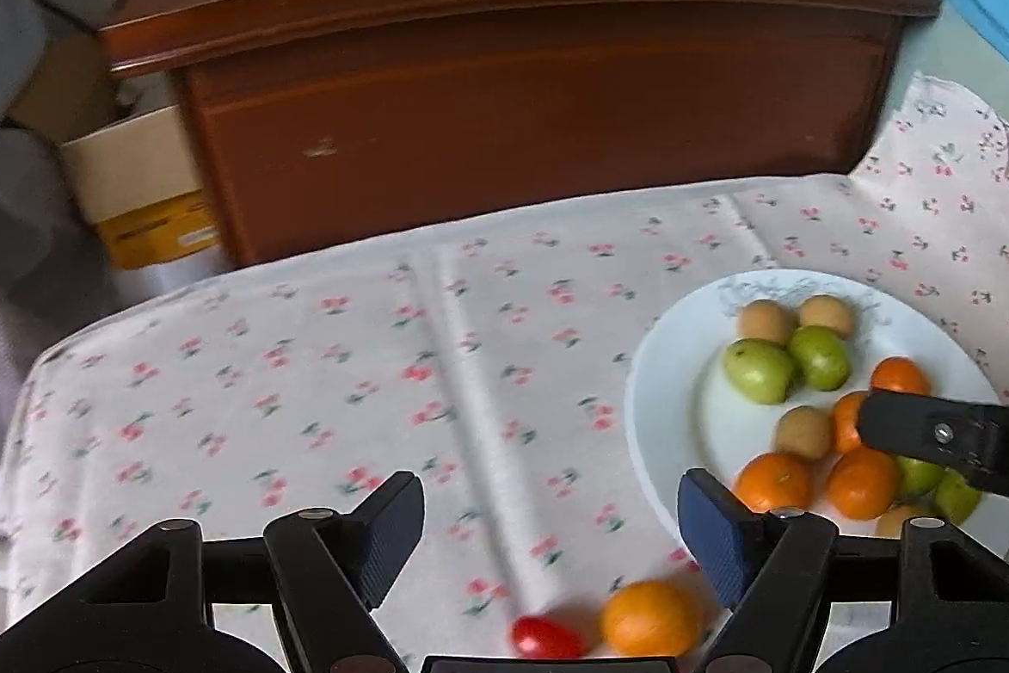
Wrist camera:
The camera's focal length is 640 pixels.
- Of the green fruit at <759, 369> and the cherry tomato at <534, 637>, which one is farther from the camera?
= green fruit
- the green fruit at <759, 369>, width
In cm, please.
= 3.6
